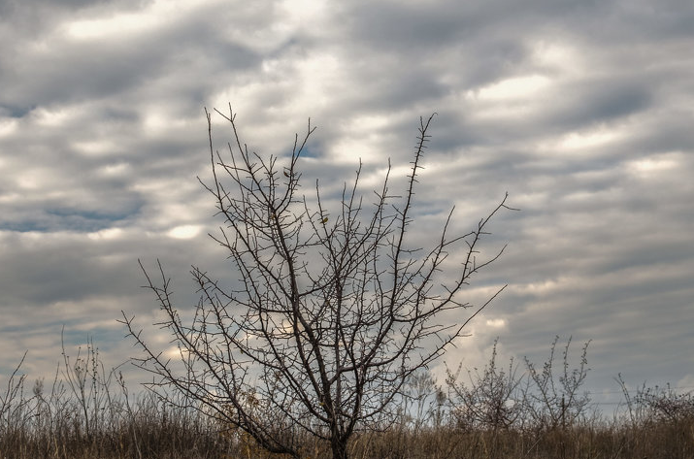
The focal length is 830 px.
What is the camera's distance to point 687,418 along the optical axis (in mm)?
17257

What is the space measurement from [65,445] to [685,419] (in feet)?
41.7

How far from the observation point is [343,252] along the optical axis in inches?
280

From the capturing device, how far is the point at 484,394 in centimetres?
1505

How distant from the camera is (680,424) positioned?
1650cm

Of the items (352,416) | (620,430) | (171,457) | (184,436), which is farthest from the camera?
(620,430)

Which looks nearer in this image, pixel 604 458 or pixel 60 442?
pixel 60 442

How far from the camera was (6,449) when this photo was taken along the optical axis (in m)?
9.14

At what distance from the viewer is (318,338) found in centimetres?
700

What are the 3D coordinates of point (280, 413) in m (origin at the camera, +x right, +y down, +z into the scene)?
(-0.57, 1.56, 7.11)

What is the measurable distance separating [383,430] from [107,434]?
526cm

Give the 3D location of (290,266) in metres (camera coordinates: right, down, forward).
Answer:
(-0.49, 0.32, 7.08)

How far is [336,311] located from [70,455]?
412cm

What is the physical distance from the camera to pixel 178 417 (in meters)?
11.6

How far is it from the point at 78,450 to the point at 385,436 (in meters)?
4.37

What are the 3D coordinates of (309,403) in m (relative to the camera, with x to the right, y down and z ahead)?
(-0.32, 1.43, 6.93)

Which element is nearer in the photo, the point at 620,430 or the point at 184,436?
the point at 184,436

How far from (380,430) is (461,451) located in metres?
5.10

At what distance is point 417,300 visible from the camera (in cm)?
716

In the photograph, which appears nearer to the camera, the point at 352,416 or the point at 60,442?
the point at 352,416

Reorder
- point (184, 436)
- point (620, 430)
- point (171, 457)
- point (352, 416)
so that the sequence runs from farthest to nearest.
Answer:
1. point (620, 430)
2. point (184, 436)
3. point (171, 457)
4. point (352, 416)

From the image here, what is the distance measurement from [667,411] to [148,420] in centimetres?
1159

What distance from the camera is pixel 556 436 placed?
13.9m
